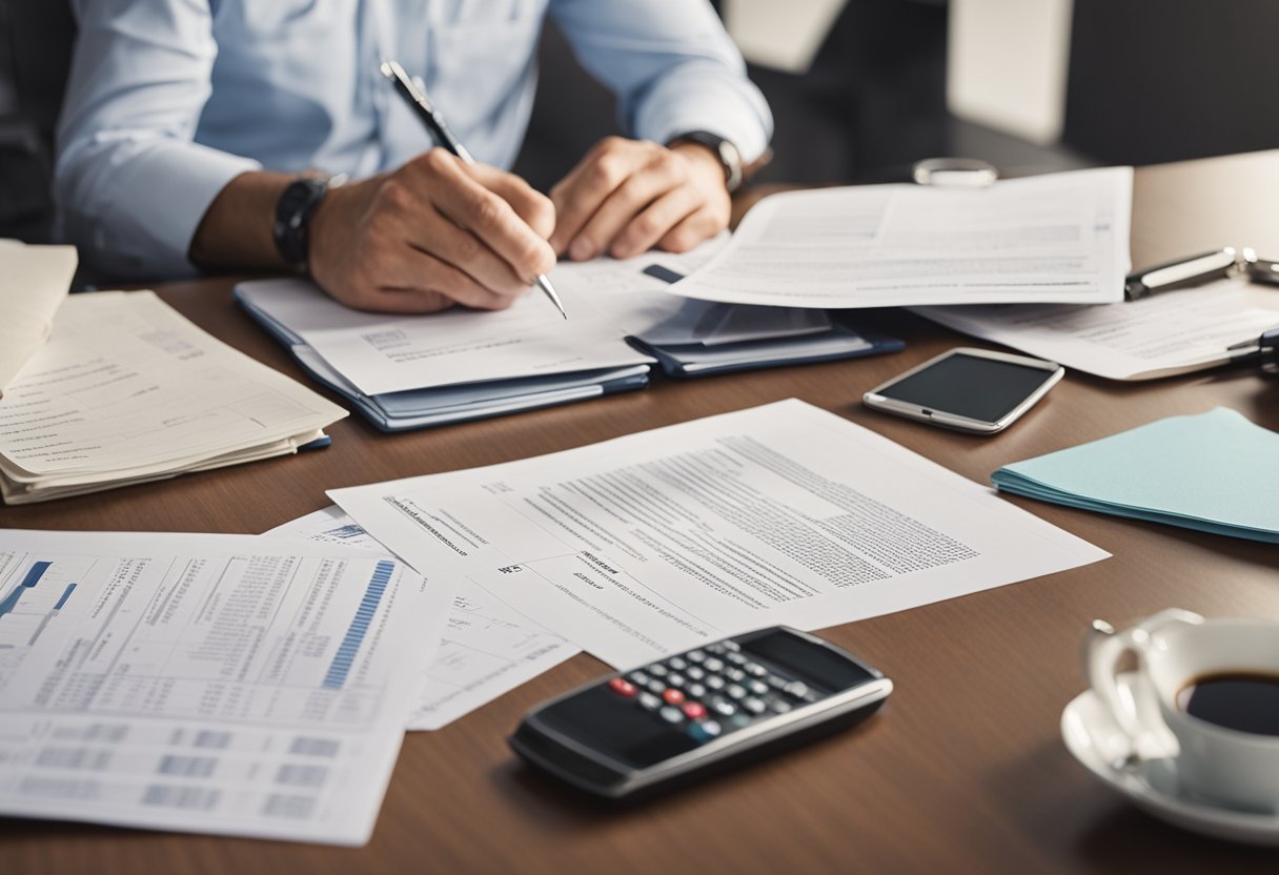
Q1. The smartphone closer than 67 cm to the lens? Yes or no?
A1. no

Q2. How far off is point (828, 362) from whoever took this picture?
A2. 91.1 cm, roughly.

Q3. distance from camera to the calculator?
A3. Its depth is about 62.7 cm.

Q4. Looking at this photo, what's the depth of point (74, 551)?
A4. The camera is 73.4 cm from point (74, 551).

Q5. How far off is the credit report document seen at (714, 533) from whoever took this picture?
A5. It's roughly 74.4 cm from the lens.

